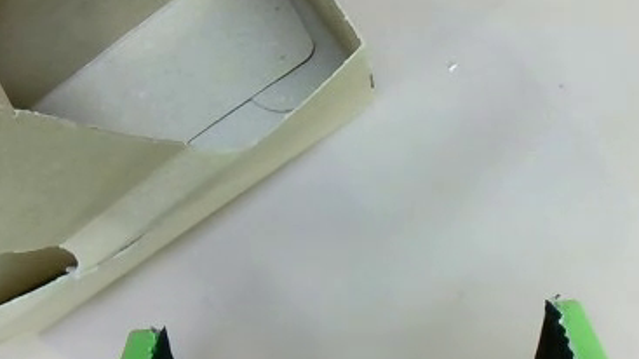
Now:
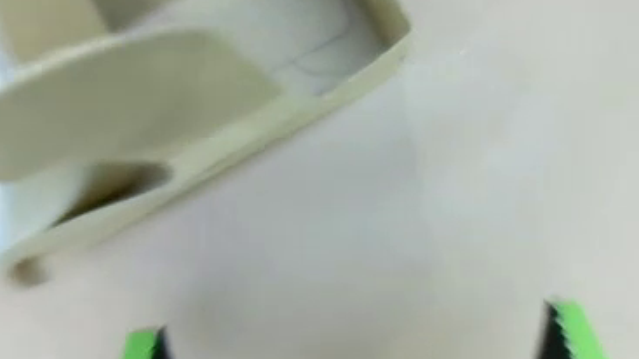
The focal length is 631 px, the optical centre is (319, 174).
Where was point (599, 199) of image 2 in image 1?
[633, 230]
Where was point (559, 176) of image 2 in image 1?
[582, 207]
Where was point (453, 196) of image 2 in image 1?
[454, 242]
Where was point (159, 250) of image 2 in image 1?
[119, 326]
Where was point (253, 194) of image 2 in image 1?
[217, 257]
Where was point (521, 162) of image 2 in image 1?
[534, 194]
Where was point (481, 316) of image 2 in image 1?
out of view
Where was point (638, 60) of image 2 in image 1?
out of view
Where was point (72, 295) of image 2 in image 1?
out of view
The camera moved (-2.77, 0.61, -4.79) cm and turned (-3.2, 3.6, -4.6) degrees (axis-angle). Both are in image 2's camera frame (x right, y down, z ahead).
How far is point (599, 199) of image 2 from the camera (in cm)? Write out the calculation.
In image 1: (633, 230)
Lens distortion: too large to triangulate
Depth by eye ≈ 28.5 cm
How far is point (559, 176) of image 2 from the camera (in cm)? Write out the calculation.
In image 1: (582, 207)
Lens distortion: too large to triangulate
Depth by eye ≈ 28.7 cm
